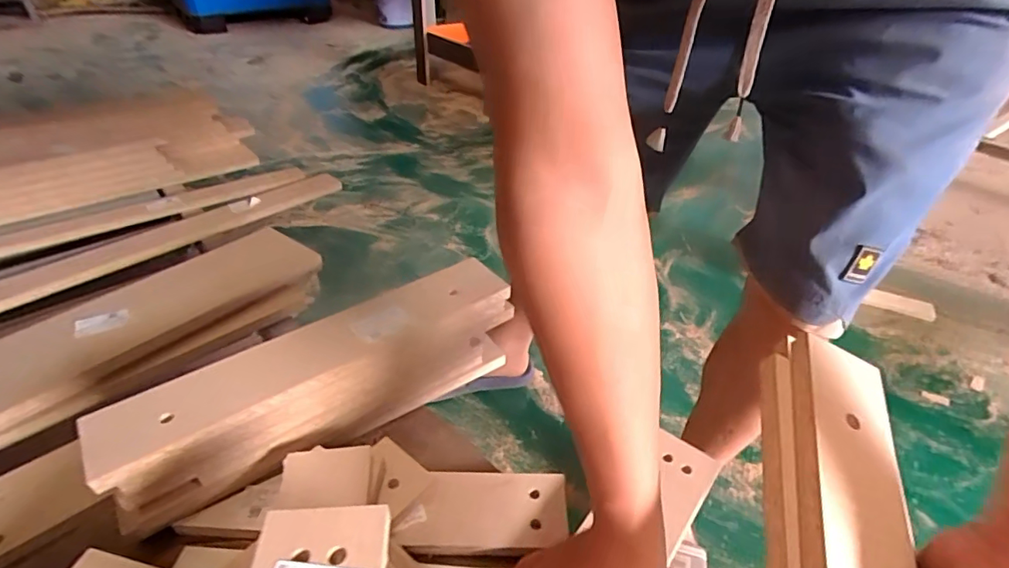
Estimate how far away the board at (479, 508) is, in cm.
51.9
